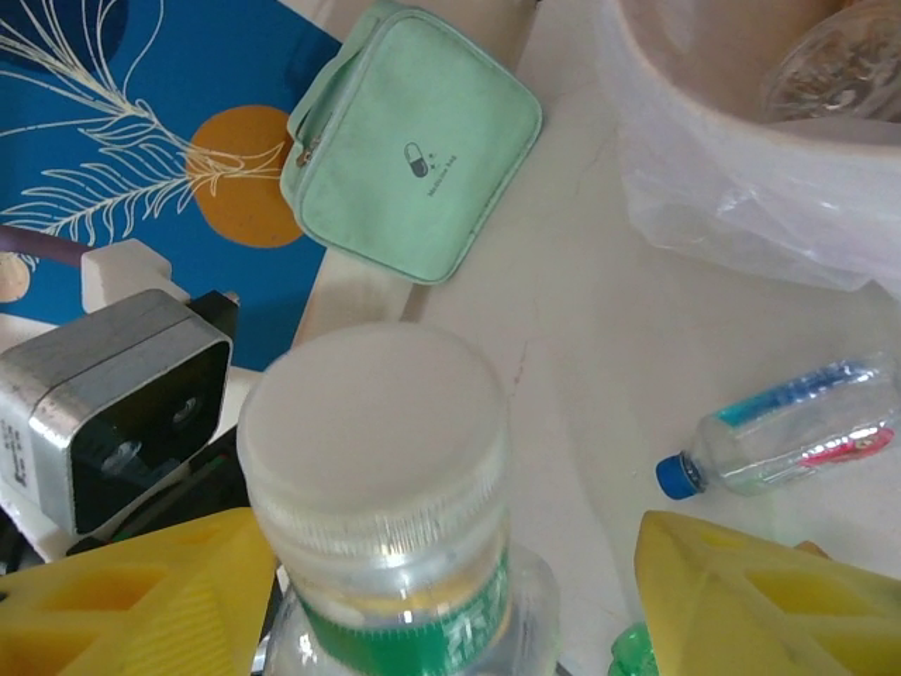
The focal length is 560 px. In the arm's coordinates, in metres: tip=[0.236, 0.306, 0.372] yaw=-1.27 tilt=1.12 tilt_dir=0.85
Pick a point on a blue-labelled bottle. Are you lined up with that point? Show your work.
Blue-labelled bottle: at (834, 416)
Spot straight below the gripper: right of the picture
Gap right in the picture ≈ -0.005 m
Gap up in the picture ≈ 0.083 m
Picture right, in the arm's axes = (cos(yaw), sin(yaw)) = (cos(-1.27), sin(-1.27)) = (0.296, -0.955)
Picture up, in the arm's axes = (-sin(yaw), cos(yaw)) = (0.955, 0.296)
Move = gap right × picture right + gap up × picture up = -0.005 × (0.296, -0.955) + 0.083 × (0.955, 0.296) = (0.078, 0.029) m
Goal = tip + move = (0.236, 0.306) + (0.078, 0.029) = (0.314, 0.335) m
Length of the move = √(0.078² + 0.029²) = 0.083 m
Lined up (within 0.02 m)? 0.083 ≥ 0.02, so no
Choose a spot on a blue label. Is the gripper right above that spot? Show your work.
Blue label: at (805, 387)
Spot straight below the gripper: right of the picture
Gap right in the picture ≈ -0.017 m
Gap up in the picture ≈ 0.105 m
Picture right, in the arm's axes = (cos(yaw), sin(yaw)) = (cos(-1.27), sin(-1.27)) = (0.296, -0.955)
Picture up, in the arm's axes = (-sin(yaw), cos(yaw)) = (0.955, 0.296)
Move = gap right × picture right + gap up × picture up = -0.017 × (0.296, -0.955) + 0.105 × (0.955, 0.296) = (0.095, 0.047) m
Goal = tip + move = (0.236, 0.306) + (0.095, 0.047) = (0.331, 0.353) m
Length of the move = √(0.095² + 0.047²) = 0.106 m
Lined up (within 0.02 m)? 0.106 ≥ 0.02, so no
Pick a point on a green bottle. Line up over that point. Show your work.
Green bottle: at (634, 651)
Spot straight below the gripper: right of the picture
Gap right in the picture ≈ -0.155 m
Gap up in the picture ≈ -0.053 m
Picture right, in the arm's axes = (cos(yaw), sin(yaw)) = (cos(-1.27), sin(-1.27)) = (0.296, -0.955)
Picture up, in the arm's axes = (-sin(yaw), cos(yaw)) = (0.955, 0.296)
Move = gap right × picture right + gap up × picture up = -0.155 × (0.296, -0.955) + (-0.053) × (0.955, 0.296) = (-0.096, 0.132) m
Goal = tip + move = (0.236, 0.306) + (-0.096, 0.132) = (0.140, 0.438) m
Length of the move = √((-0.096)² + 0.132²) = 0.163 m
Already lined up (within 0.02 m)? 0.163 ≥ 0.02, so no
